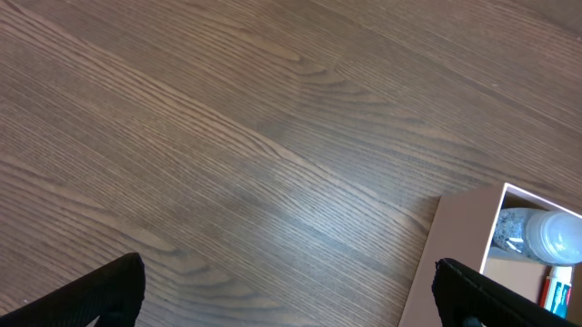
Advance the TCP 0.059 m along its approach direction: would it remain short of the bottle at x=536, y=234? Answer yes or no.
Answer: yes
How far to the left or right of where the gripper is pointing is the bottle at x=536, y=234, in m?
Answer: right 0.203
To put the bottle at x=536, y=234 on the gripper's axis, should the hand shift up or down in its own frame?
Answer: down
